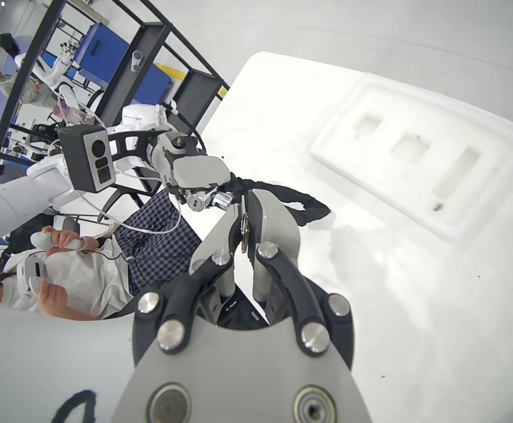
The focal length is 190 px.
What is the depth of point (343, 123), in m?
0.406
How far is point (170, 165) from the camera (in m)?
0.242
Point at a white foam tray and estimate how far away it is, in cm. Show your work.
Location: (435, 156)
Endpoints: (384, 201), (449, 97)
Apparent size = sqrt((449 - 384)^2 + (201 - 97)^2) = 123 px
Real size ≈ 22.2 cm
Depth = focal length * real size / apparent size = 190 * 22.2 / 123 = 34.3 cm
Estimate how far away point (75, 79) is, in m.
3.158
